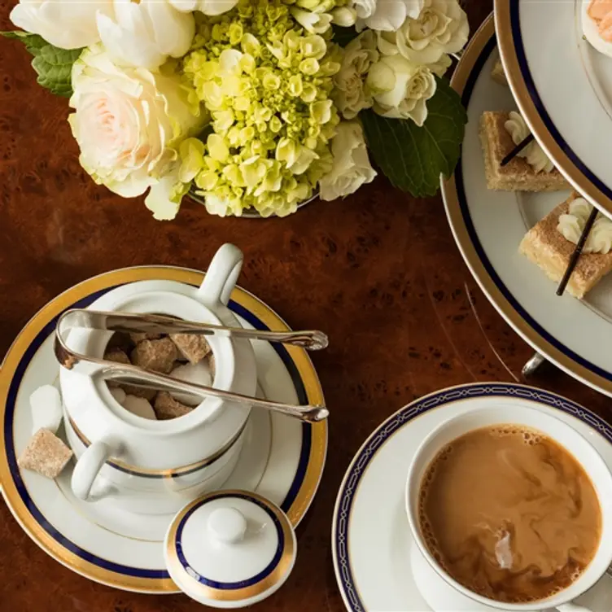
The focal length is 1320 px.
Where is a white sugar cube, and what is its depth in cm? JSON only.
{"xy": [45, 408], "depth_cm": 64.9}
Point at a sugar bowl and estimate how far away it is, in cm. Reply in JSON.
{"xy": [159, 444], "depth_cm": 57.5}
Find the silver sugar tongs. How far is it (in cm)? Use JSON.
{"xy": [166, 380], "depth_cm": 56.6}
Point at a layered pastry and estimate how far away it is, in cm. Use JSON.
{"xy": [522, 163], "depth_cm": 68.4}
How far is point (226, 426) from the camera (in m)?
0.589
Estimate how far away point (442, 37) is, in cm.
56.2
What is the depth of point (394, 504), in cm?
64.9
